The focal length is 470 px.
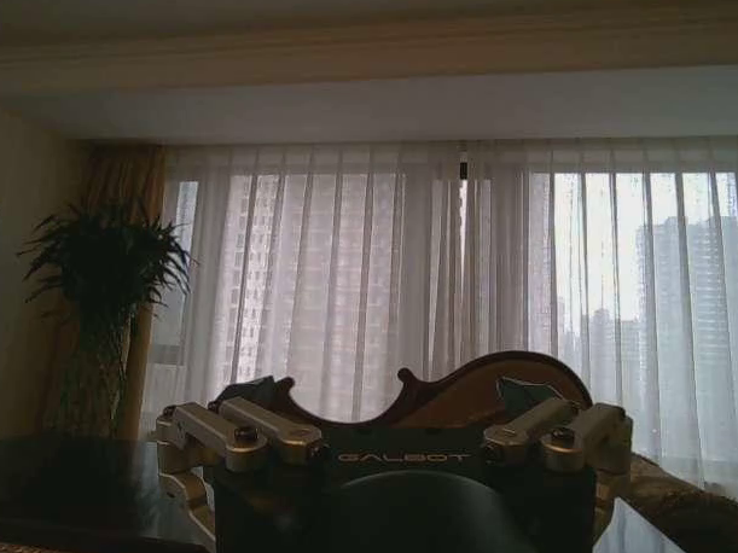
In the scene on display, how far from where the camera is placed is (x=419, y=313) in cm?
278.0

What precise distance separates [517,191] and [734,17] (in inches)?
48.18

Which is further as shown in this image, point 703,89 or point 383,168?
point 383,168

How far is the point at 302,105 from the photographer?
2.403 metres

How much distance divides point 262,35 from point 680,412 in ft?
9.300

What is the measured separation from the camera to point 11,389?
2664 millimetres

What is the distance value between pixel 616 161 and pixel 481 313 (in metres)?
1.204

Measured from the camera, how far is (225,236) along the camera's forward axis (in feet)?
10.037

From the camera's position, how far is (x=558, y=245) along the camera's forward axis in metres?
2.738

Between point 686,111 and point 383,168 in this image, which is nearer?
point 686,111

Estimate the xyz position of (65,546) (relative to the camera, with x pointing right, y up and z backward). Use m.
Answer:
(-0.338, -0.302, -0.519)

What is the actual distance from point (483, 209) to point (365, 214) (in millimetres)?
718

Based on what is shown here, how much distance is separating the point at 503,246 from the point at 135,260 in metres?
1.999

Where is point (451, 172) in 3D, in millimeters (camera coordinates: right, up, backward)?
(504, 642, -2908)

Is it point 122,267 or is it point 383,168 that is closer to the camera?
point 122,267

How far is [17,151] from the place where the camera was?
2.625m

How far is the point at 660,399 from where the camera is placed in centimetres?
251.1

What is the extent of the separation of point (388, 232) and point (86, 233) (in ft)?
5.285

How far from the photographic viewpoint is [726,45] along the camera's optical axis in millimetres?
1889

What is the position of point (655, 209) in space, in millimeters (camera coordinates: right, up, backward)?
(1634, 384, -2694)

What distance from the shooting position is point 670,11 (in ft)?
6.340
